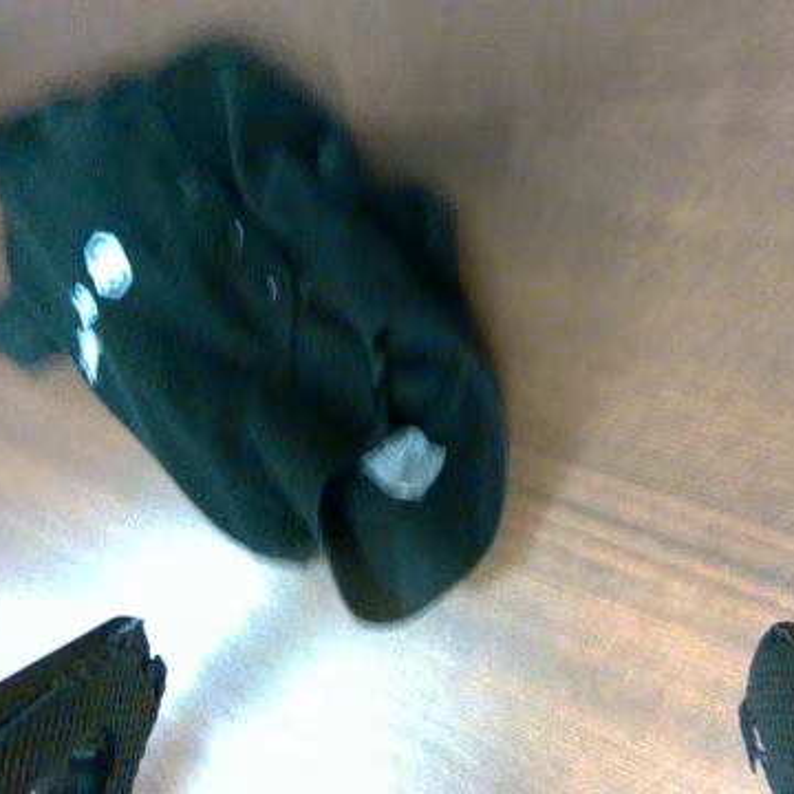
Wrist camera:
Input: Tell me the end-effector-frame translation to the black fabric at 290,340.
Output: left 7.8cm, down 4.6cm, forward 24.6cm
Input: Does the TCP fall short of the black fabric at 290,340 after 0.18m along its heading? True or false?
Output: true
